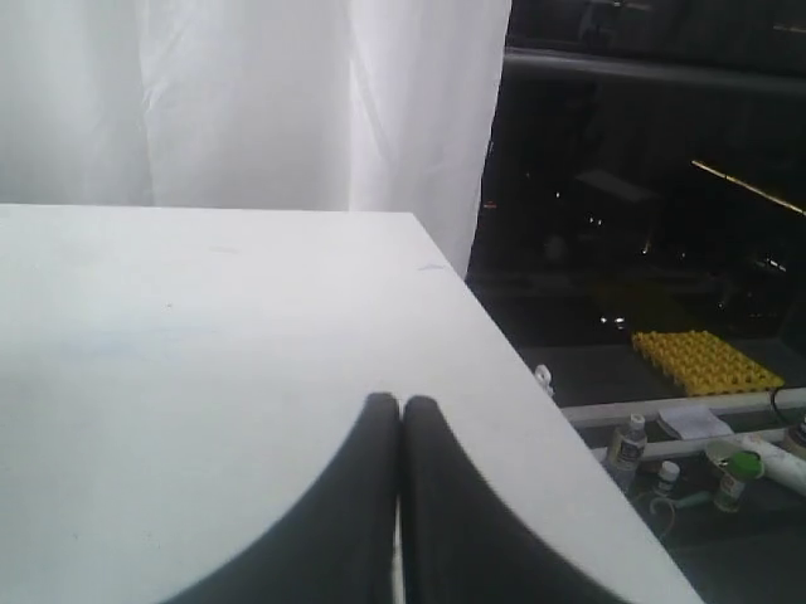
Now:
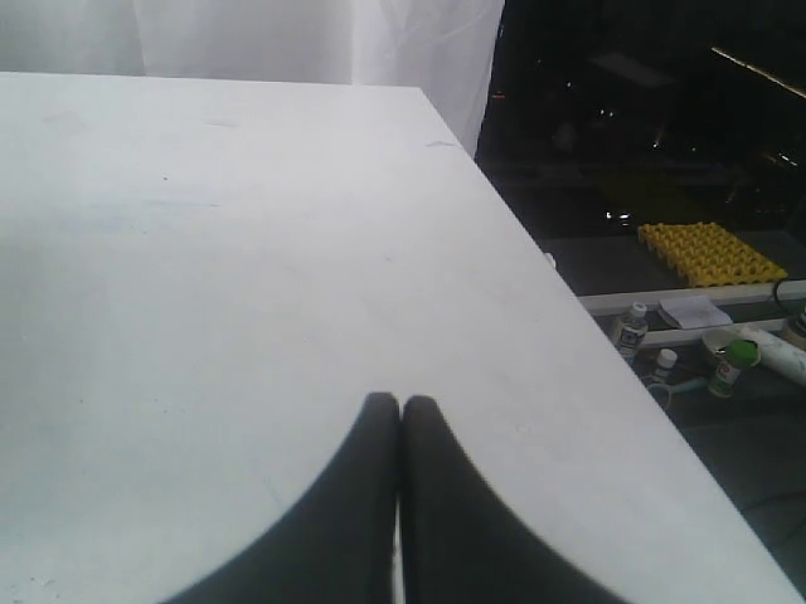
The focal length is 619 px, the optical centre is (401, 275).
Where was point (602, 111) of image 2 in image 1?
[591, 219]
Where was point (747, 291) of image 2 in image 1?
[745, 400]
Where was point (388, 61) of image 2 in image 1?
[383, 189]
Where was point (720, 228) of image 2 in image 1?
[713, 336]
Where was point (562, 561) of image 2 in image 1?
on the gripper
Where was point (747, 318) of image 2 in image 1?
[747, 428]
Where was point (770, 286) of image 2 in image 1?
[767, 394]
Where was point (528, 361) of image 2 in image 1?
[517, 492]
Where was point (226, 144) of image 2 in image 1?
[228, 271]
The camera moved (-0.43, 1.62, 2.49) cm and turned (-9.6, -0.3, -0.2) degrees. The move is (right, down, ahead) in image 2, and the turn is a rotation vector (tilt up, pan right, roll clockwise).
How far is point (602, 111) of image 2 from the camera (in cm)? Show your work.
Match in image 1: (591, 219)
Lens distortion: small
With the camera's turn undone = (591, 219) rotated by (9.6, 0.3, 0.2) degrees = (601, 112)
Shift in x = 601 - 602 = -1 px, too small to triangulate
Estimated depth ≈ 282.2 cm
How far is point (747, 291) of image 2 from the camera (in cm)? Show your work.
Match in image 1: (745, 400)
Lens distortion: small
With the camera's turn undone = (745, 400) rotated by (9.6, 0.3, 0.2) degrees = (742, 296)
Shift in x = 742 - 747 = -5 px, too small to triangulate
Estimated depth ≈ 227.7 cm
